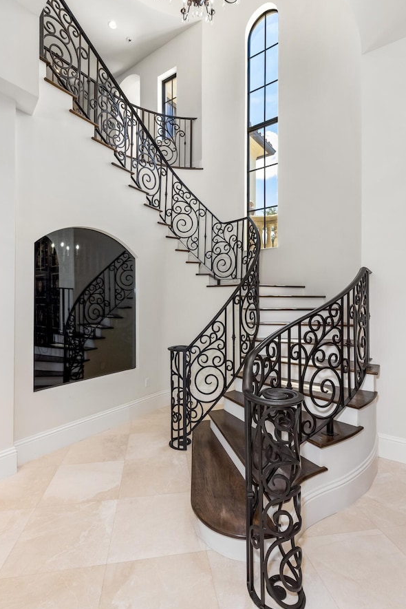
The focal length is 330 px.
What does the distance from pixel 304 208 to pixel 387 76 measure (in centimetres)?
206

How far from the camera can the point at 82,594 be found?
5.45ft

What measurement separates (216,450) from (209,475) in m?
0.37

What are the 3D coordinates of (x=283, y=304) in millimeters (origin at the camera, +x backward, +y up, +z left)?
(-4226, 4, -1016)

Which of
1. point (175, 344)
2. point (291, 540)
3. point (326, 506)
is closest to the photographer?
point (291, 540)

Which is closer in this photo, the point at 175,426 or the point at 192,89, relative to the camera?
the point at 175,426

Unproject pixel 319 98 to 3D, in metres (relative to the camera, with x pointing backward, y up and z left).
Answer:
(-4.82, 3.02, -1.71)

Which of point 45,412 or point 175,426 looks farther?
point 175,426

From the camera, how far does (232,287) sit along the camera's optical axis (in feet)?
15.6

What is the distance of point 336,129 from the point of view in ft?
15.1

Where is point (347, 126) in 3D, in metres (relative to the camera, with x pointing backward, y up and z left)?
(-4.45, 2.41, -1.95)

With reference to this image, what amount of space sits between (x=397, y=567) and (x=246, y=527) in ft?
3.04

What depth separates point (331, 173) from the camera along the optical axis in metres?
4.69

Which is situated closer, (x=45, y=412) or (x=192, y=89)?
(x=45, y=412)

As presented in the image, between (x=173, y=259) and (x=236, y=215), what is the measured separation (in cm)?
203

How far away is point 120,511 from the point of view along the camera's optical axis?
232 cm

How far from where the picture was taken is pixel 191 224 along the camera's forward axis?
18.4 feet

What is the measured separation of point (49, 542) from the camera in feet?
6.67

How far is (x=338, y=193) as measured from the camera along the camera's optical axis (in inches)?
182

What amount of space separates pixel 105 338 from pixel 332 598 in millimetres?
3003

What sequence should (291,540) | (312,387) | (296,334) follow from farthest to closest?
(296,334)
(312,387)
(291,540)

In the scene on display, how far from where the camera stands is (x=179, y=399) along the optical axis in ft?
11.1

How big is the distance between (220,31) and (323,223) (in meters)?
4.35
